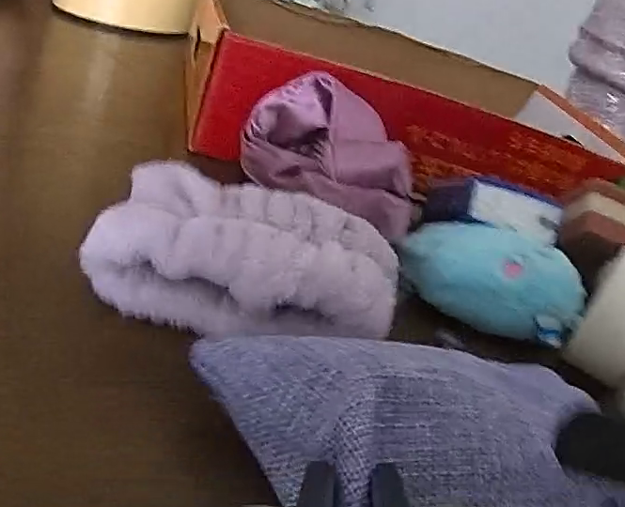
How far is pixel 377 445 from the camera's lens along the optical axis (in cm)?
14.5

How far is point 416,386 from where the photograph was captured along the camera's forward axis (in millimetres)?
157

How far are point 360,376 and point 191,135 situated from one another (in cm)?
26.2

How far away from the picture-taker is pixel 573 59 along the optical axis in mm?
840

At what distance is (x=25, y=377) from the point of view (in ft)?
0.641

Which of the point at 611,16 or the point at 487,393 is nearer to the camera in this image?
the point at 487,393

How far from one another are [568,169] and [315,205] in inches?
9.55

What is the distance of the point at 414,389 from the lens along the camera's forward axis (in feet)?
0.512

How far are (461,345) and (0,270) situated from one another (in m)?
0.189

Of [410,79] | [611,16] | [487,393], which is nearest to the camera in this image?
[487,393]

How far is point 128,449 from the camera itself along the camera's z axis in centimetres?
18.4

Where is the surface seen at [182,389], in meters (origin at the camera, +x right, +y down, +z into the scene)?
(-0.041, 0.042, 0.214)

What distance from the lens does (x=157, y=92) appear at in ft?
1.533

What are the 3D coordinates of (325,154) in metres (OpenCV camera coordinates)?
(0.005, -0.042, 0.296)

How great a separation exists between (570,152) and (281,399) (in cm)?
32.8

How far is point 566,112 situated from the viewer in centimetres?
59.2

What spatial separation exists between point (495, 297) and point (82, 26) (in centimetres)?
45.3

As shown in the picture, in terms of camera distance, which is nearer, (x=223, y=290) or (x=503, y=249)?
(x=223, y=290)

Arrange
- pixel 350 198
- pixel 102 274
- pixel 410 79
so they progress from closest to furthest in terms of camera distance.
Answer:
pixel 102 274 < pixel 350 198 < pixel 410 79

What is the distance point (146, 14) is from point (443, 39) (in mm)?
1248

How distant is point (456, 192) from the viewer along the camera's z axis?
360mm

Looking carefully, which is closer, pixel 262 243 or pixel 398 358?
pixel 398 358

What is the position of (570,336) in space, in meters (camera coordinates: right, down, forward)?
(0.113, 0.036, 0.292)
